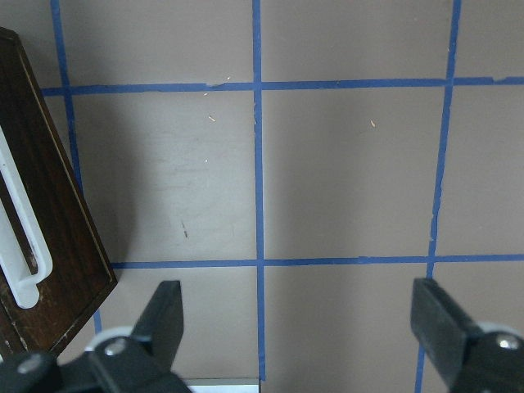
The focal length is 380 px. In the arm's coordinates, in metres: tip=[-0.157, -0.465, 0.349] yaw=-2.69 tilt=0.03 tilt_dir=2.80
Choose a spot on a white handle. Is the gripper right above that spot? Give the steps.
White handle: at (22, 282)
Where the gripper would land: (278, 165)
Gap right in the image ≈ -0.238 m
Gap up in the image ≈ -0.079 m
Image right, in the arm's axes = (cos(yaw), sin(yaw)) = (cos(-2.69), sin(-2.69)) = (-0.900, -0.436)
Image up, in the arm's axes = (-sin(yaw), cos(yaw)) = (0.436, -0.900)
Move = gap right · image right + gap up · image up = -0.238 · (-0.900, -0.436) + (-0.079) · (0.436, -0.900) = (0.180, 0.175) m
New position = tip + move = (-0.157, -0.465) + (0.180, 0.175) = (0.023, -0.290) m
Length of the move = √(0.180² + 0.175²) = 0.251 m
Lined up (within 0.02 m)? 0.251 ≥ 0.02, so no
